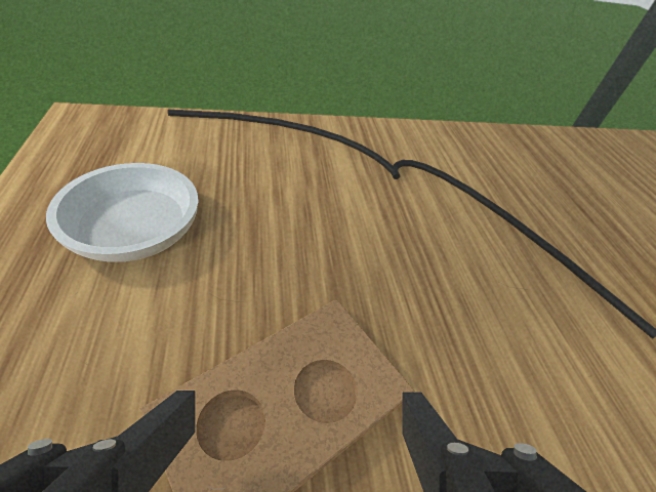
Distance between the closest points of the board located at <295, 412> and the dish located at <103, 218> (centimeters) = 7.3 centimetres
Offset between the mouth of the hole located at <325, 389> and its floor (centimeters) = 0.5 centimetres
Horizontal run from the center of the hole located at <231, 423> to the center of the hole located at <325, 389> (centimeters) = 4.0 centimetres
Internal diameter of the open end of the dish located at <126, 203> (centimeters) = 6.8 centimetres
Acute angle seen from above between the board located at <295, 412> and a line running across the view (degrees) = 37 deg
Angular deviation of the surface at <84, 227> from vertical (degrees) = 89 deg
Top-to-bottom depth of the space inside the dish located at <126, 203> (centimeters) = 1.3 centimetres
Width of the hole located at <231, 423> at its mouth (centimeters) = 2.6 centimetres
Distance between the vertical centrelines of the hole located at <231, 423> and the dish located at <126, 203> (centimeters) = 13.6 centimetres
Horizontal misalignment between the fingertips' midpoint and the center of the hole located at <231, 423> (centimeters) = 2.5 centimetres
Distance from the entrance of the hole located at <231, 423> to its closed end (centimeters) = 0.6 centimetres
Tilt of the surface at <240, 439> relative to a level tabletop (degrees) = 0 deg
